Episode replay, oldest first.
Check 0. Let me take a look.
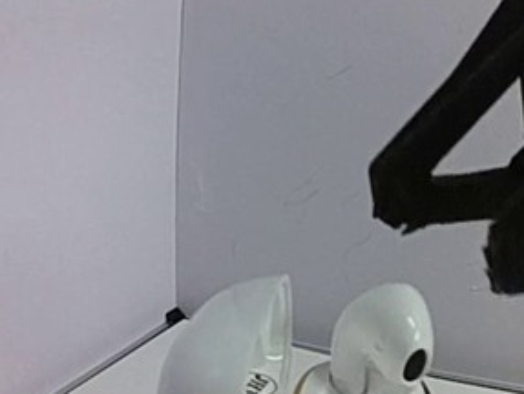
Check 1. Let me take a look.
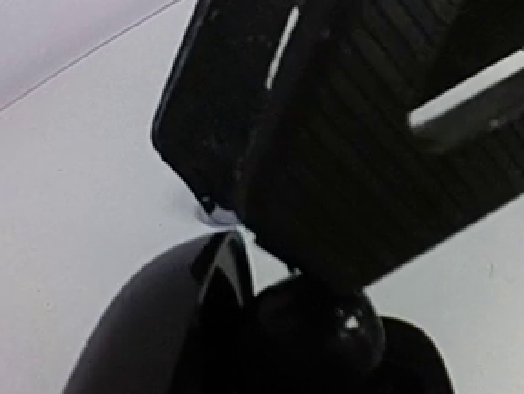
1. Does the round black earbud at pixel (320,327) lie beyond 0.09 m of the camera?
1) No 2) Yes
1)
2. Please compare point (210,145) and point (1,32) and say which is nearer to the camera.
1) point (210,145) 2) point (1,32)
1)
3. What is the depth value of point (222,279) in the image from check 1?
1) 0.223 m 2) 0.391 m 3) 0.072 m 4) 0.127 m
3)
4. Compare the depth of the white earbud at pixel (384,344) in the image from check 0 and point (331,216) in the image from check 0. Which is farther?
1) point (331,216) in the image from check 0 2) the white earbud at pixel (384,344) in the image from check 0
1)
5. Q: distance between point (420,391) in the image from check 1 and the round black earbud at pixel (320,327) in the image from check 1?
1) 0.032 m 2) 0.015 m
2)
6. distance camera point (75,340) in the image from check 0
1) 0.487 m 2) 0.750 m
2)
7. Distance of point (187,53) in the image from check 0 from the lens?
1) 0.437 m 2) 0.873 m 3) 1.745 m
2)
